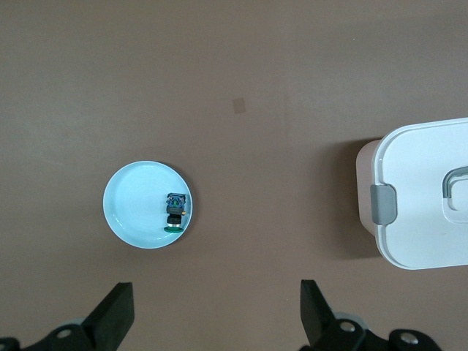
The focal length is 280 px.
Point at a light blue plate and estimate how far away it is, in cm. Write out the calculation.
Pixel: (135, 208)
Endpoints: (102, 205), (192, 205)
Apparent span = 192 - 102 = 90 px
Physical span ≈ 18.6 cm
Depth = focal length · physical span / apparent span = 280 · 18.6 / 90 = 57.9 cm
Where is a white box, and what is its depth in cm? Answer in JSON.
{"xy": [421, 194], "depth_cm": 44.2}
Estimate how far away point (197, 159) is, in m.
0.590
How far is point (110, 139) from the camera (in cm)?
58.6
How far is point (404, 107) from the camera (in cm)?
57.8
